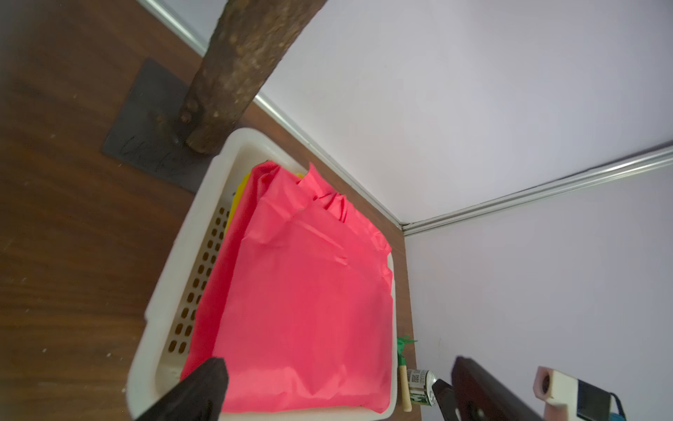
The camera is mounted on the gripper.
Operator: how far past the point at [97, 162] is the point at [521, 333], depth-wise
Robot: 0.368 m
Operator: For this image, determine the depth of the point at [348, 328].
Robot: 0.272 m
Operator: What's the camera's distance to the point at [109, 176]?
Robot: 0.239 m
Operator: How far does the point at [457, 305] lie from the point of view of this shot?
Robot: 0.718 m
